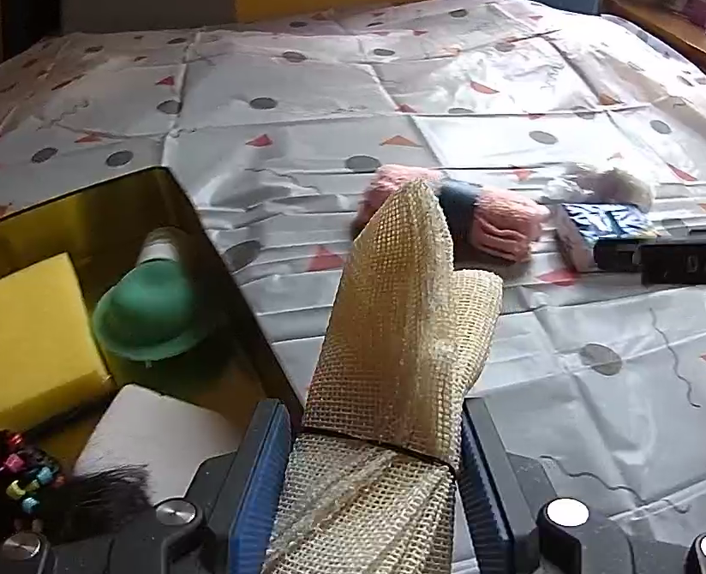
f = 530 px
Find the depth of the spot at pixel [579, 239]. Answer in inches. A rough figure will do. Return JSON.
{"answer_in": 14}
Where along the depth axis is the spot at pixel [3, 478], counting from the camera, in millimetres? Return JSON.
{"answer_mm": 178}
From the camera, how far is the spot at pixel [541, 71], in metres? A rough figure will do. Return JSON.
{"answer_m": 0.60}
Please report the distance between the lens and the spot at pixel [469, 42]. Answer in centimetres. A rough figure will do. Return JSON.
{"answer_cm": 68}
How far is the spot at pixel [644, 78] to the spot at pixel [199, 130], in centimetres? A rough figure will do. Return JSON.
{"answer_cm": 55}
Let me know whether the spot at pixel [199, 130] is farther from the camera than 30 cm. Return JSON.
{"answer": true}
